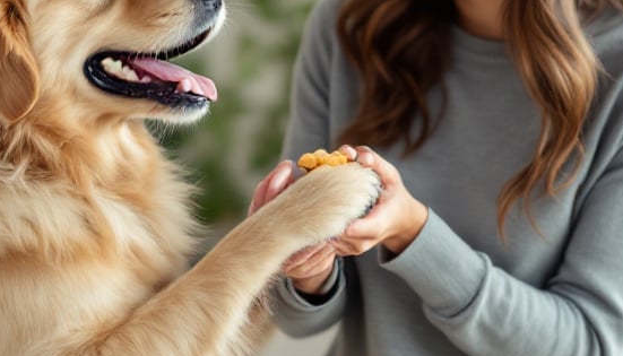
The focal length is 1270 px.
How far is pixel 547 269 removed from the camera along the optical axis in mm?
1715

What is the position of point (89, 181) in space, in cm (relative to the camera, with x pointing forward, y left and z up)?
(160, 28, 0)

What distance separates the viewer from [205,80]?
1.65 m

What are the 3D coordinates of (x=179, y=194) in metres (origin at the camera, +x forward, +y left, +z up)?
(1.76, 0.18, -0.02)

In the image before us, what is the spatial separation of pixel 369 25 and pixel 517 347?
0.53 metres

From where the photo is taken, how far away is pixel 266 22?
4.19 metres

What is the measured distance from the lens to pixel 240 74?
160 inches

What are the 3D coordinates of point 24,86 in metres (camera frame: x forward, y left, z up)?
(1.53, 0.35, 0.11)

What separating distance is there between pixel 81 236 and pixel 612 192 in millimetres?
679

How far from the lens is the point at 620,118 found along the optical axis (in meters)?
1.66

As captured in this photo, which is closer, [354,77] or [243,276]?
[243,276]

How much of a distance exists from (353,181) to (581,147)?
0.35 meters

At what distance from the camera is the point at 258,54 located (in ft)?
13.6

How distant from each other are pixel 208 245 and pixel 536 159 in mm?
1895

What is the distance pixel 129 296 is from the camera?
158 cm

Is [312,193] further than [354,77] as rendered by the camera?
No

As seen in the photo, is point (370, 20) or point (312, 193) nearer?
point (312, 193)

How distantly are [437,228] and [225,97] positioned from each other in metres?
2.61

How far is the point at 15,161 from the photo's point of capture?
1561 mm

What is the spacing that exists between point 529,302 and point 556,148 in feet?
0.67

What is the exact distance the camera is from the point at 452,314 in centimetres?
154
